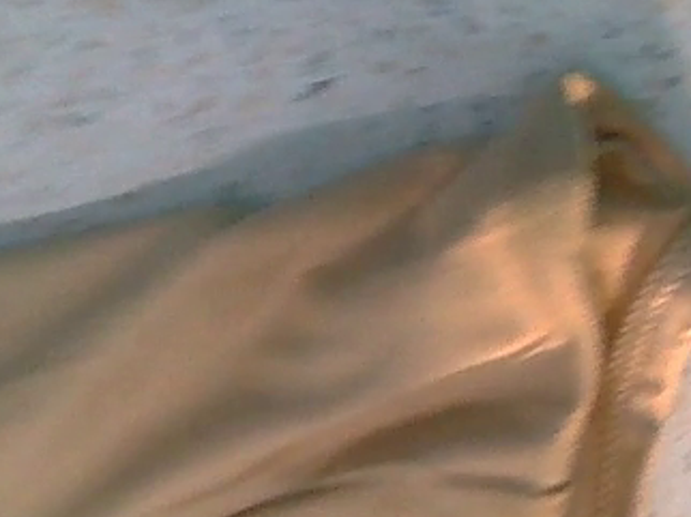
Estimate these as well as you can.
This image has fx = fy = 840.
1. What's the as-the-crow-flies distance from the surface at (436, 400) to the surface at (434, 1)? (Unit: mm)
72
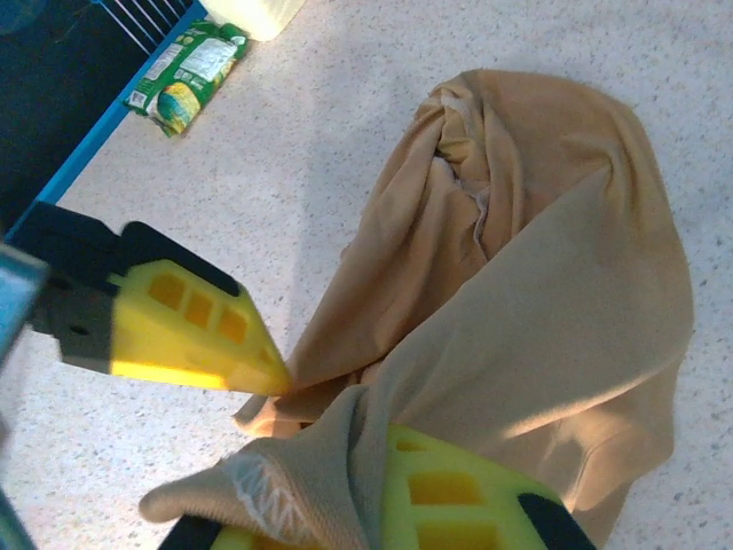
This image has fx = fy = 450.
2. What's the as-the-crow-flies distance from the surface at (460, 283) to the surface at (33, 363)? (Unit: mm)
465
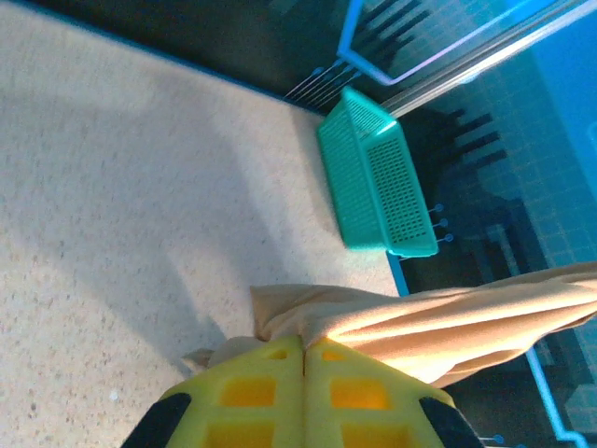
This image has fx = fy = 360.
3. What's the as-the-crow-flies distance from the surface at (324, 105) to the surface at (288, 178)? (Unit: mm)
263
